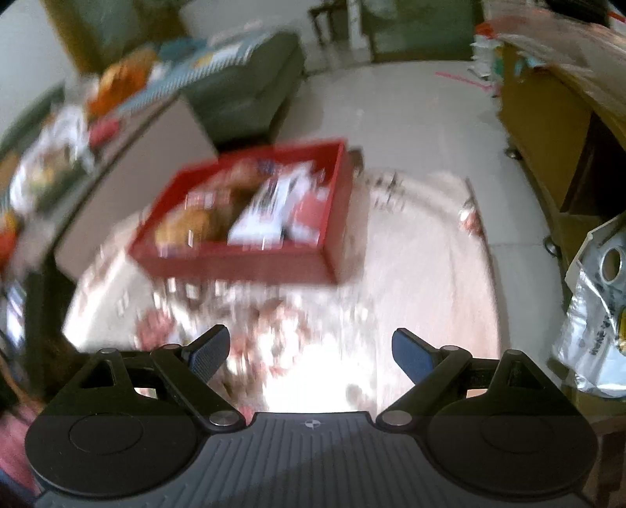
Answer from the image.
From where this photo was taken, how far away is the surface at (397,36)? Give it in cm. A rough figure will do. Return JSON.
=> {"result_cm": 130}
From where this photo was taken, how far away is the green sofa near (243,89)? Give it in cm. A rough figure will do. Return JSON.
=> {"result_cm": 78}
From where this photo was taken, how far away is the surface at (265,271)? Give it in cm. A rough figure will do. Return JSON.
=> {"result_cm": 30}
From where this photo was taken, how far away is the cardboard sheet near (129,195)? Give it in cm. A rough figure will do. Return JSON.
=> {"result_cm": 56}
